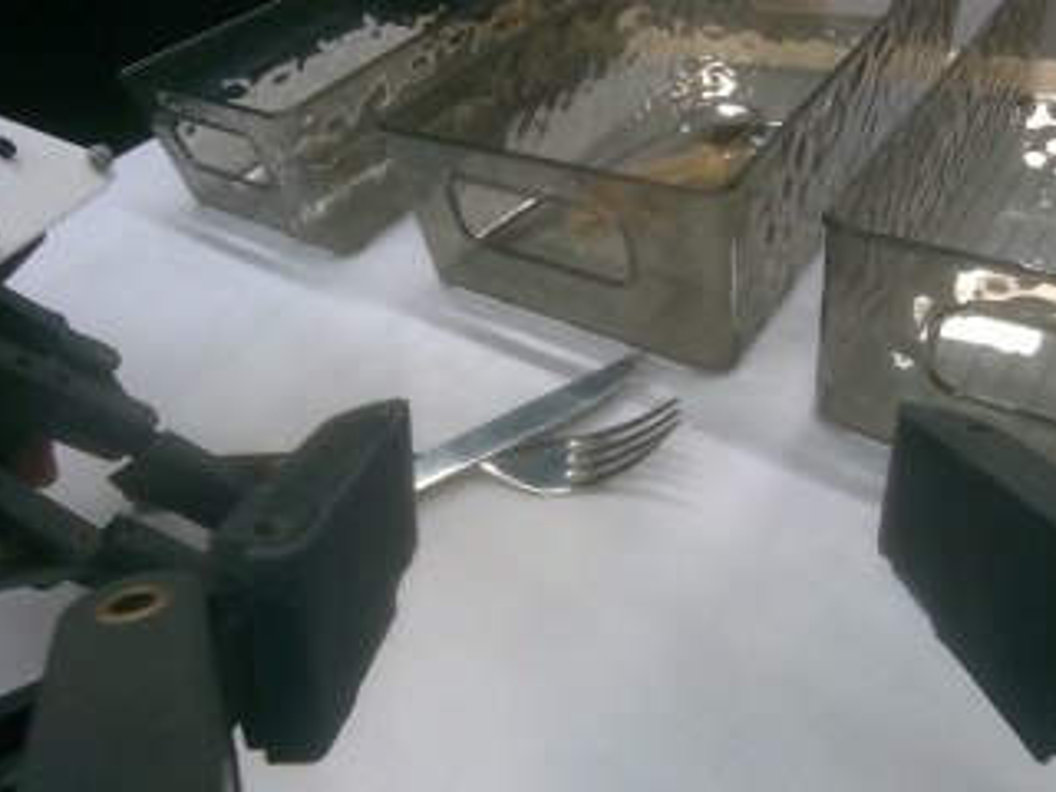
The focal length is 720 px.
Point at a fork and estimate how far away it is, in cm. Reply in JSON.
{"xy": [552, 466], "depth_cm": 24.2}
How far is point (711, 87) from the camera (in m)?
0.428
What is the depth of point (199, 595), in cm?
6.2
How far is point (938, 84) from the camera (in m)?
0.234
